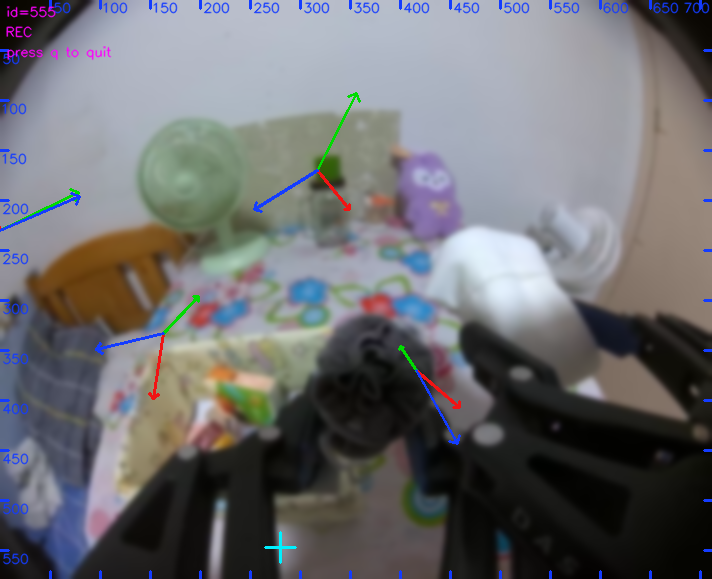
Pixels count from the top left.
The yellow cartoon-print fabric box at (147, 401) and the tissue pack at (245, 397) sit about 10 centimeters from each other.
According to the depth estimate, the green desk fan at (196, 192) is 36 centimeters from the camera.
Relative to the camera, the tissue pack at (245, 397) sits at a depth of 21 centimeters.
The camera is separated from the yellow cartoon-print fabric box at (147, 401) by 19 centimeters.
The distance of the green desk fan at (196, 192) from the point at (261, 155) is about 24 centimeters.
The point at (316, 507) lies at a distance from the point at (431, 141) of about 71 centimeters.
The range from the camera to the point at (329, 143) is 54 centimeters.
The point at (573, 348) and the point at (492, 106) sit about 72 centimeters from each other.
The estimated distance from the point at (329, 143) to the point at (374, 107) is 14 centimeters.
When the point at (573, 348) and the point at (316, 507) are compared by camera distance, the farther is the point at (316, 507).
